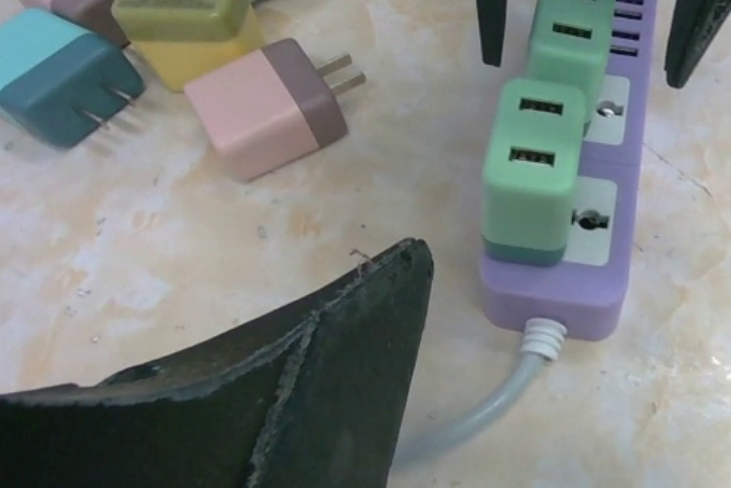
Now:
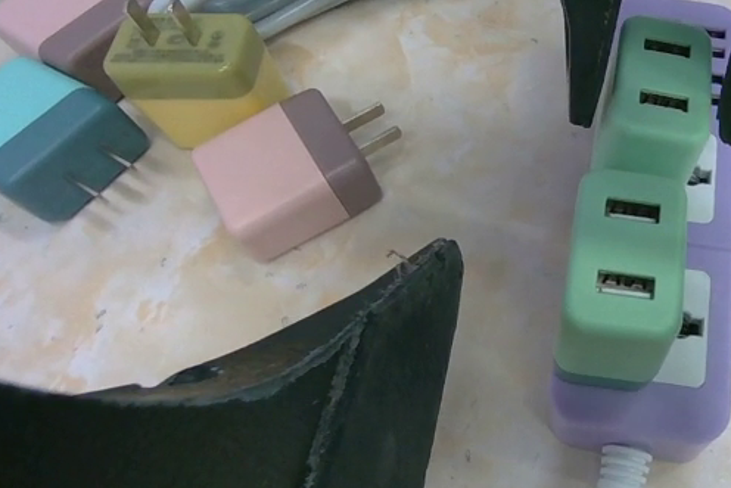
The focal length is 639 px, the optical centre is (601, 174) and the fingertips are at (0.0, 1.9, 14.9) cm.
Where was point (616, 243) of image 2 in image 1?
[527, 130]
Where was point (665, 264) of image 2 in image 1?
[566, 146]
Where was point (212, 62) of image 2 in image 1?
[205, 9]
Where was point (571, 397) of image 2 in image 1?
[497, 270]
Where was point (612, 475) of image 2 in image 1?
[532, 340]
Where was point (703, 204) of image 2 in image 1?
[615, 131]
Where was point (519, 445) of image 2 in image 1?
[458, 326]
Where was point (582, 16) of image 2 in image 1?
out of view
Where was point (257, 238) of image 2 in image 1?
[239, 156]
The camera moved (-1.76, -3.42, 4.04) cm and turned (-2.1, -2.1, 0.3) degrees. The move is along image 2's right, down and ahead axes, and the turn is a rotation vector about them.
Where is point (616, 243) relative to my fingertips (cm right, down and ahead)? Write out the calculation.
In image 1: (527, 130)
Lens distortion: small
Corrected for the turn = (527, 130) rotated by (2.1, 2.1, -0.3) degrees = (550, 107)
Parallax in y = 107 - 243 = -136 px
Pixels from centre = 107 - 174 = -67 px
Depth = (focal length · move down - pixels from centre · move ahead) / parallax = (639 · (-3.42) - (-67) · 4.04) / (-136) = (-2185.38 - (-270.68)) / (-136) = -1914.7 / (-136) = 14.1 cm
Right of the camera = (x - centre x) · depth / focal length = (616 - 601) · 14.1 / 639 = 0.3 cm
Down from the camera = (y - centre y) · depth / focal length = (243 - 174) · 14.1 / 639 = 1.5 cm
Offset = (right, down, depth) - fingertips = (0.3, 1.5, 14.1) - (0.0, 1.9, 14.9) = (0.3, -0.4, -0.8) cm
Between the fingers? yes
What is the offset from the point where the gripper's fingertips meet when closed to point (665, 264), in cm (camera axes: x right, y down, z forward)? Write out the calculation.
In image 1: (566, 146)
Lens distortion: small
Corrected for the turn = (566, 146) rotated by (2.1, 2.1, -0.3) degrees = (589, 123)
Parallax in y = 123 - 264 = -141 px
Pixels from centre = 123 - 174 = -51 px
Depth = (focal length · move down - pixels from centre · move ahead) / parallax = (639 · (-3.42) - (-51) · 4.04) / (-141) = (-2185.38 - (-206.04)) / (-141) = -1979.34 / (-141) = 14.0 cm
Right of the camera = (x - centre x) · depth / focal length = (665 - 601) · 14.0 / 639 = 1.4 cm
Down from the camera = (y - centre y) · depth / focal length = (264 - 174) · 14.0 / 639 = 2.0 cm
Offset = (right, down, depth) - fingertips = (1.4, 2.0, 14.0) - (0.0, 1.9, 14.9) = (1.4, 0.1, -0.9) cm
Between the fingers? yes
